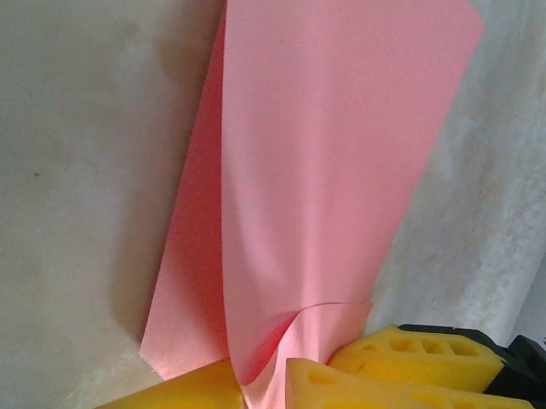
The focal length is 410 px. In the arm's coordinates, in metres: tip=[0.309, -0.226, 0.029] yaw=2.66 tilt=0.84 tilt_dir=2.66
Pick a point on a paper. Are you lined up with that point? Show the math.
Paper: pixel (324, 164)
Spot straight below the gripper: (231, 351)
Gap right in the picture ≈ 0.034 m
Gap up in the picture ≈ 0.040 m
Picture right, in the arm's axes = (cos(yaw), sin(yaw)) = (cos(2.66), sin(2.66)) = (-0.886, 0.463)
Picture up, in the arm's axes = (-sin(yaw), cos(yaw)) = (-0.463, -0.886)
Move = gap right × picture right + gap up × picture up = 0.034 × (-0.886, 0.463) + 0.040 × (-0.463, -0.886) = (-0.049, -0.020) m
Target = tip + move = (0.309, -0.226) + (-0.049, -0.020) = (0.260, -0.246) m
Distance to move = √((-0.049)² + (-0.020)²) = 0.053 m
Lined up (within 0.02 m)? 0.053 ≥ 0.02, so no
